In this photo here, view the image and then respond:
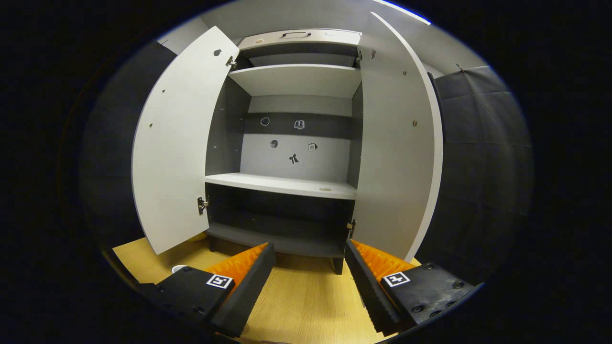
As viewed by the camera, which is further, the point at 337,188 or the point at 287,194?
the point at 287,194

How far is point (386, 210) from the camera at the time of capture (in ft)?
0.765

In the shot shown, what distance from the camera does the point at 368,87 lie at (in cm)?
31.0

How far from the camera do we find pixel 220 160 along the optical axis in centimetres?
50.7

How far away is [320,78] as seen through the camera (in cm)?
45.4

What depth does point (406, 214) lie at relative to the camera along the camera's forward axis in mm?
174

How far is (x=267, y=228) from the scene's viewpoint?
22.21 inches

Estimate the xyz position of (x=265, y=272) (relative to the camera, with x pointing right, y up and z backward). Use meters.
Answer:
(-0.036, -0.096, -0.104)

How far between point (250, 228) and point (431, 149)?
0.604m

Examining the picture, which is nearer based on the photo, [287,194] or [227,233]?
[227,233]

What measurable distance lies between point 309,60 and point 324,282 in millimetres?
1026

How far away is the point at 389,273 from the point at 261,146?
672 millimetres

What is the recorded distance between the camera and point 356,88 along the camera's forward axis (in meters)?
0.496

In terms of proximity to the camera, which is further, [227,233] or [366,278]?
[227,233]

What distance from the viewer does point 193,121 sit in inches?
12.54

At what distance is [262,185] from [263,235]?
0.793 feet

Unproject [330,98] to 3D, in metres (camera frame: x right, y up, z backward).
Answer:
(0.107, 0.402, -0.611)

